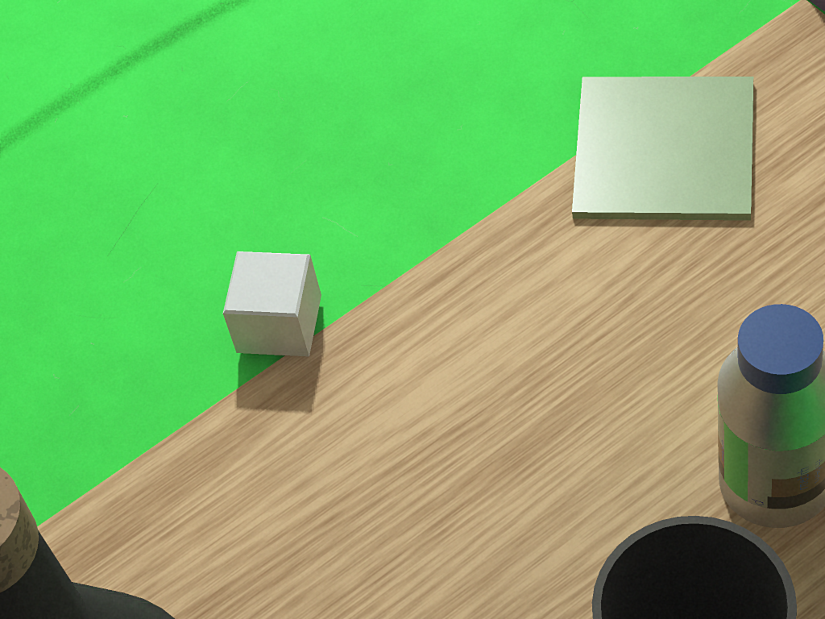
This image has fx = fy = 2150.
- I'm wondering whether the tile near (665, 148) is less wide than 30 mm. (Y/N)
= N.
- depth of the tile near (665, 148)
[millimetres] No need to be exact. Leave out the unit.
= 933
- Based on this photo, what's the distance between the tile near (665, 148) and the bottle near (773, 418)? [millimetres] No need to be exact. Leave out the unit.
= 198
